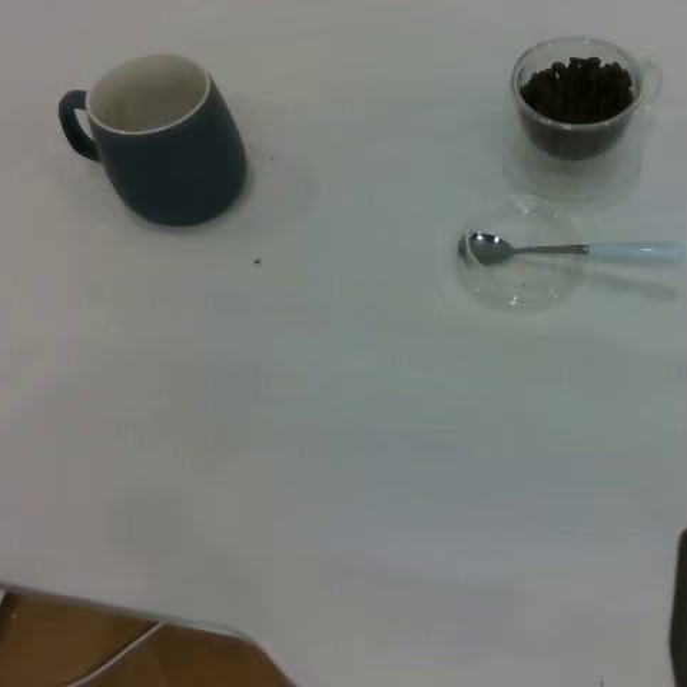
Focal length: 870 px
What's the minimum gripper opening that fits around the grey cup?
Options: 15.2 cm | 9.0 cm
9.0 cm
What's the straight distance from the grey cup @ (x=166, y=150) over to the spoon @ (x=571, y=251)?
Options: 26.6 cm | 14.3 cm
26.6 cm
